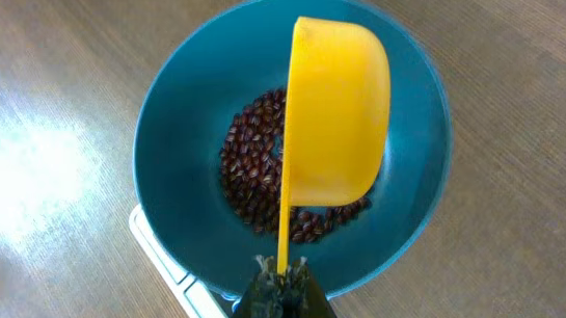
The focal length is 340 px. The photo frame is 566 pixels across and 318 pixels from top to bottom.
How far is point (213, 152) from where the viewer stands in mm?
243

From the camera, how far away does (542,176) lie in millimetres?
235

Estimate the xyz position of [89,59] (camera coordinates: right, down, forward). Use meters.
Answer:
(-0.200, -0.103, 0.348)

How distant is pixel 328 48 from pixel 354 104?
19mm

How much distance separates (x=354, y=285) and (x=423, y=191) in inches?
2.24

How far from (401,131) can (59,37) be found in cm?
37.3

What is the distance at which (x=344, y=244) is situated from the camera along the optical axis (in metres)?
0.205

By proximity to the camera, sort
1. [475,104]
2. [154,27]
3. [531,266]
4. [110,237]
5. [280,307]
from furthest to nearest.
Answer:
[154,27], [110,237], [475,104], [531,266], [280,307]

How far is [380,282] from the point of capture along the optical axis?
0.241 meters

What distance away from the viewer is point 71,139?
32.9 centimetres

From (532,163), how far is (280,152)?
0.181 meters

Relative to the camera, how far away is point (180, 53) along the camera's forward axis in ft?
0.663

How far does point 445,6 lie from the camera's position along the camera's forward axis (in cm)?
27.9

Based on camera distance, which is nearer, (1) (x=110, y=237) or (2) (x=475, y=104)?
(2) (x=475, y=104)

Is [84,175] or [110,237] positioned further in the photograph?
[84,175]

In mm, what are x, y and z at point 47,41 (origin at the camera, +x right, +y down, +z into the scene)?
(-258, -129, 368)

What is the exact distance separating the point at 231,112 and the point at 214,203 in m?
0.068

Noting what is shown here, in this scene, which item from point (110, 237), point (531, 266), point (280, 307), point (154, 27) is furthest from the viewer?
point (154, 27)

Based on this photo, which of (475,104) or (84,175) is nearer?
(475,104)

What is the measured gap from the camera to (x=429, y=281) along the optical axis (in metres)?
0.235

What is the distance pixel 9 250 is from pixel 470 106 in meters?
0.421

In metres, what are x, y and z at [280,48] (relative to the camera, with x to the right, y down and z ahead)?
(-0.001, -0.076, 0.229)

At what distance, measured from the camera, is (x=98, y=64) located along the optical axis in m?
0.344
